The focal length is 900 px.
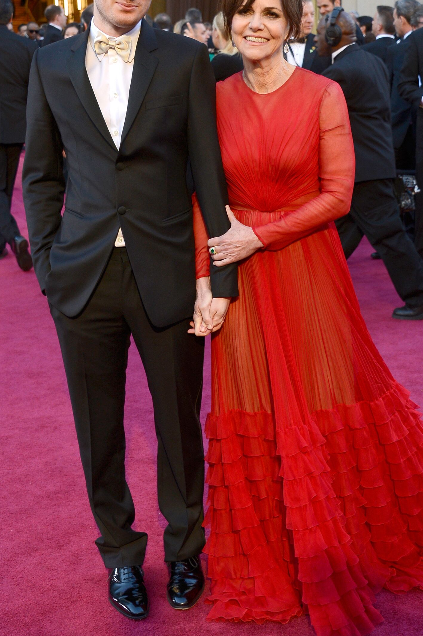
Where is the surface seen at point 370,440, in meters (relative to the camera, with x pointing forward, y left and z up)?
(2.32, -0.41, -0.31)

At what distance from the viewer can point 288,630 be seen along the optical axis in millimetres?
2265

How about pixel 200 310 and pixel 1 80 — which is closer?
pixel 200 310

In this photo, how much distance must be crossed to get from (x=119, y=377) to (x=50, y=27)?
8379mm

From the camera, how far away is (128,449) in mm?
3443

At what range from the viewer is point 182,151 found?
7.05ft

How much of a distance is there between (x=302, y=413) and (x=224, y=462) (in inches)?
9.2

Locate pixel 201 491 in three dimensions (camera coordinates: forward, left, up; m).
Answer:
(2.39, 0.03, -0.46)

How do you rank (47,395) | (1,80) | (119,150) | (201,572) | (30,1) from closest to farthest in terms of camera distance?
1. (119,150)
2. (201,572)
3. (47,395)
4. (1,80)
5. (30,1)

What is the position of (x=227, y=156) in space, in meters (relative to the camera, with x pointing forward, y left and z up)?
(2.23, -0.04, 0.40)

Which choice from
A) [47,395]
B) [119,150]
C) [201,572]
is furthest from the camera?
[47,395]

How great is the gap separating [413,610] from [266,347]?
77 cm

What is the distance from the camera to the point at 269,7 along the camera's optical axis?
6.77ft

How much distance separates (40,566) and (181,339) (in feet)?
2.98

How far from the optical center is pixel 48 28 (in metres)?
9.82

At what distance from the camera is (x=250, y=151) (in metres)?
2.21

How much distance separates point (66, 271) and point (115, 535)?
739 mm

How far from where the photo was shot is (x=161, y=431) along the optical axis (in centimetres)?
231

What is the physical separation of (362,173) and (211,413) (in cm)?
253

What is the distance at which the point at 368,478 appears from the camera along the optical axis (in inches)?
91.1

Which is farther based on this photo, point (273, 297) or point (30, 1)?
point (30, 1)

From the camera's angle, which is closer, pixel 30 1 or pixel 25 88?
pixel 25 88

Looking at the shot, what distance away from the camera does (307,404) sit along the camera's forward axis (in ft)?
7.48
